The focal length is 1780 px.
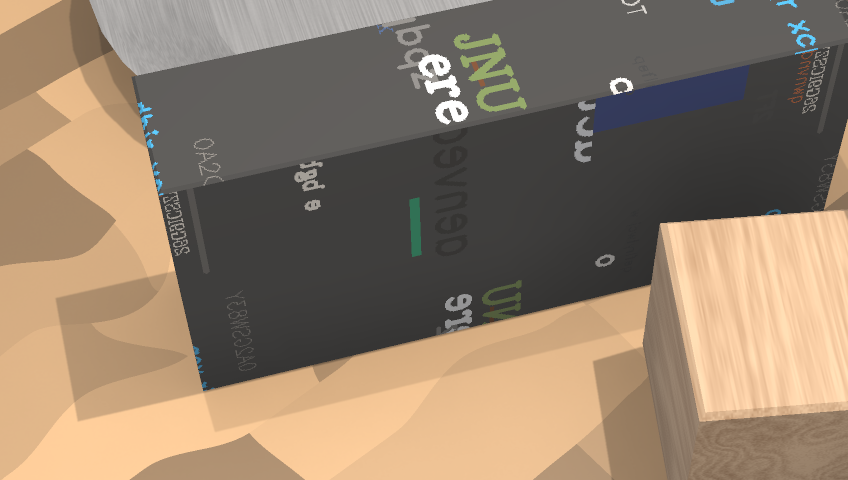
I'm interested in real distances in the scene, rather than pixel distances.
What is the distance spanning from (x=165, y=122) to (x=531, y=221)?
0.322 ft

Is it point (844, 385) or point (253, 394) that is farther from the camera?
point (253, 394)

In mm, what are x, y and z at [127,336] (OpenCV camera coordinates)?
(-81, 26, 487)

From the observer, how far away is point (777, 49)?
0.429m

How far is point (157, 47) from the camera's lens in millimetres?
529

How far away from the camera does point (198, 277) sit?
435mm

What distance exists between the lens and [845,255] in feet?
1.407

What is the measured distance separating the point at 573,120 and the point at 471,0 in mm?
139

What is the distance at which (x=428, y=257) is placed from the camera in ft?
1.492

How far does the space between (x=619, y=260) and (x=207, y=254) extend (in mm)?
117

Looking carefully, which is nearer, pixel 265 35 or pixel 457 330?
pixel 457 330

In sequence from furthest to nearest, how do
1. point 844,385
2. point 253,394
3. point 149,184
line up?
point 149,184, point 253,394, point 844,385

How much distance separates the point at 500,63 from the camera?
0.428 meters

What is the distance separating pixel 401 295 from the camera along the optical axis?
1.526 ft

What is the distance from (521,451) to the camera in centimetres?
46.3

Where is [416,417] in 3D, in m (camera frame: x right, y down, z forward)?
(-0.002, 0.047, 0.470)

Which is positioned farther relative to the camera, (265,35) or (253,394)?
(265,35)

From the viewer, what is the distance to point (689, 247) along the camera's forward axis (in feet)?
1.415

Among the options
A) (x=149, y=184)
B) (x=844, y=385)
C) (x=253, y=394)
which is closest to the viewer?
(x=844, y=385)

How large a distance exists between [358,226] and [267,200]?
0.028 meters

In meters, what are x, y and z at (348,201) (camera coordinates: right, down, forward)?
(-0.018, -0.009, 0.428)

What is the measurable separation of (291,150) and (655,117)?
0.090m

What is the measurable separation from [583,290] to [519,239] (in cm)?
3.6
